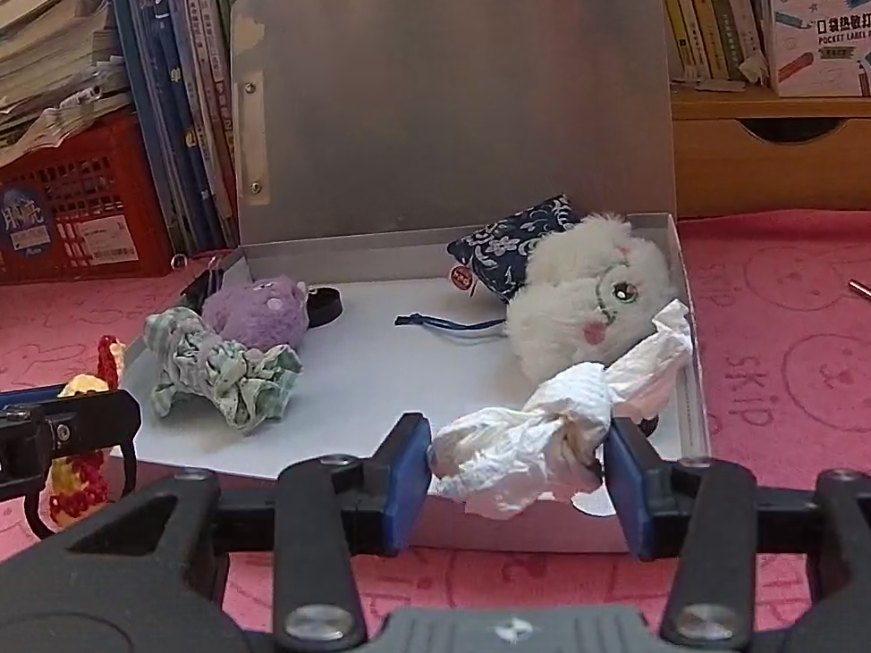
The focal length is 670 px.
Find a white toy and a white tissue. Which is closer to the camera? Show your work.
White toy: at (595, 288), depth ≈ 30.1 cm
White tissue: at (495, 458), depth ≈ 12.7 cm
Compare the depths: 12.7 < 30.1
Closer: white tissue
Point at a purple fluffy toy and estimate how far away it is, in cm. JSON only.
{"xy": [262, 313], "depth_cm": 34.4}
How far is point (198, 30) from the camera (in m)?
0.44
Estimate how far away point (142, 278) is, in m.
0.50
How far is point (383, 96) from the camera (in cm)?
43.2
